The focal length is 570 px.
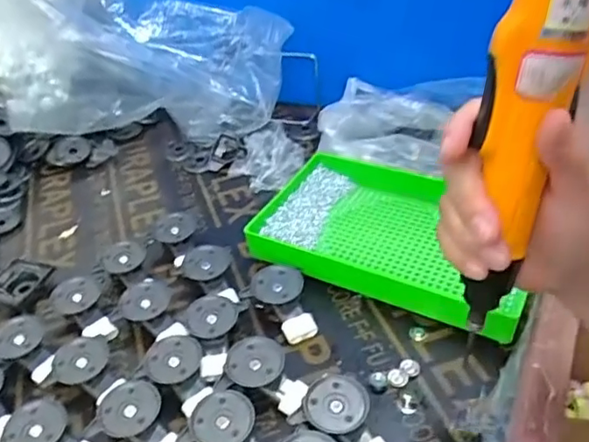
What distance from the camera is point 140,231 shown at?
1.981ft

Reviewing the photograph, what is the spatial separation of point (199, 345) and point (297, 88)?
1.551 feet

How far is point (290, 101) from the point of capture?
815mm

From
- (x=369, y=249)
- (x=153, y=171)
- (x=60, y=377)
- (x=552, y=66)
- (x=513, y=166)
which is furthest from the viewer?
(x=153, y=171)

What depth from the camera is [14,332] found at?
46.8 centimetres

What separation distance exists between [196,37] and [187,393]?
1.552 ft

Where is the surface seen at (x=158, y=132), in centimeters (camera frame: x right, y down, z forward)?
(-18.6, -12.1, 77.4)

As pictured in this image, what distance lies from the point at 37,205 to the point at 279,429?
0.416 meters

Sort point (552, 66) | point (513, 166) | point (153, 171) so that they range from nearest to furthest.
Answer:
1. point (552, 66)
2. point (513, 166)
3. point (153, 171)

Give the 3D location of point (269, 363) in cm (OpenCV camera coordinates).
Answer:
(-1.9, 10.5, 42.7)

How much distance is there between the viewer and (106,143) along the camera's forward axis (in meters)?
0.735

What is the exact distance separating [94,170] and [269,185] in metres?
0.232

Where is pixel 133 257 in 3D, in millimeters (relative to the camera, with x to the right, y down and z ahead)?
(-150, 34, 528)

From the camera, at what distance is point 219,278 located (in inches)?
19.96

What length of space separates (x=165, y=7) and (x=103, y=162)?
21.1 cm

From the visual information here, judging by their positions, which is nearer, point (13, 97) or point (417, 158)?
point (417, 158)

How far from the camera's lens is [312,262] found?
0.499 meters

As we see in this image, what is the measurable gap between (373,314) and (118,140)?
1.501ft

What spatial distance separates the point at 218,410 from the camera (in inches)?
15.70

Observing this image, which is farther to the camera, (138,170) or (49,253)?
(138,170)

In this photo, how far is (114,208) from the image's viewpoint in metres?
0.643

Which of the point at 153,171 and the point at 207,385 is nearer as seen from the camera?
the point at 207,385

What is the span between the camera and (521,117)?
287 millimetres
